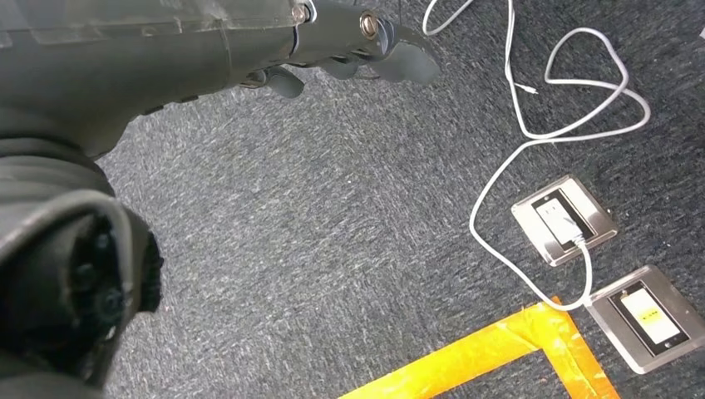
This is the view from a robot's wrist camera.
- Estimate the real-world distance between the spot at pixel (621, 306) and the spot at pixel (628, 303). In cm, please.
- approximately 1.0 cm
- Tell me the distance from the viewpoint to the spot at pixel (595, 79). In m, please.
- approximately 0.607 m
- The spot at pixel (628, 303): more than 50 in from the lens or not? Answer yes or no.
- no
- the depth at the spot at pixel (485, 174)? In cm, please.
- approximately 64.0 cm
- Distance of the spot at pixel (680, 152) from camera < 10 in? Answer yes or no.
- no
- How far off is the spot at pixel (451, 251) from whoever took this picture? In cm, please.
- approximately 63.2 cm
